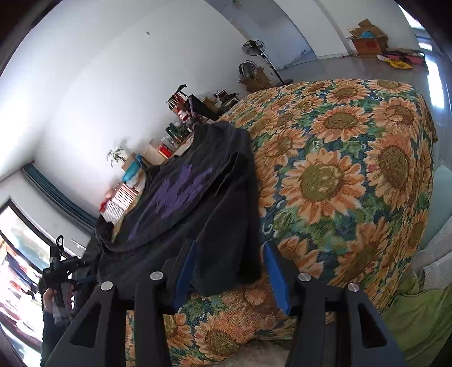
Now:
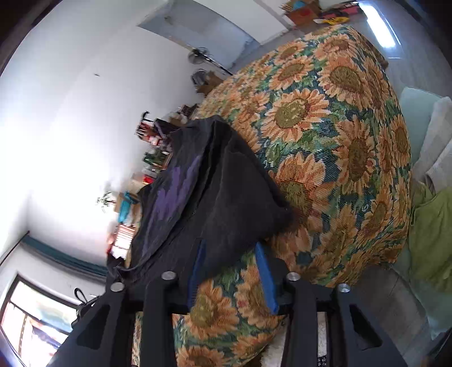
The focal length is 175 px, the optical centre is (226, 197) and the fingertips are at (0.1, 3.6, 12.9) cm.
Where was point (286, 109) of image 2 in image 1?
[318, 173]
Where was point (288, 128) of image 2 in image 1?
[310, 200]
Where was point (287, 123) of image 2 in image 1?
[311, 193]
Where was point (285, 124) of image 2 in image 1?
[309, 192]
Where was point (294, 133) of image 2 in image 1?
[312, 211]
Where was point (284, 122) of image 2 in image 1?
[308, 189]
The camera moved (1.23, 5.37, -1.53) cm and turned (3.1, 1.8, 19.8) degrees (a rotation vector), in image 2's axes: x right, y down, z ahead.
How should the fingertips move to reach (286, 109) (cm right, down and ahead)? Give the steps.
In image 1: (318, 173)
Lens distortion: too large to triangulate
Depth ≈ 18.0 cm
Right of the camera ≈ 7.1 cm
Down from the camera ≈ -10.4 cm
Offset = (right, down, depth) - fingertips = (7.1, -10.4, 18.0) - (0.1, 3.6, 12.9) = (7.0, -14.0, 5.1) cm
Between the fingers? no
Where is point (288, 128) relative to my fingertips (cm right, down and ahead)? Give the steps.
In image 1: (310, 200)
Lens distortion: too large to triangulate
Depth ≈ 16.6 cm
Right of the camera ≈ 6.6 cm
Down from the camera ≈ -7.3 cm
Offset = (right, down, depth) - fingertips = (6.6, -7.3, 16.6) - (0.1, 3.6, 12.9) = (6.5, -10.9, 3.7) cm
Between the fingers? no
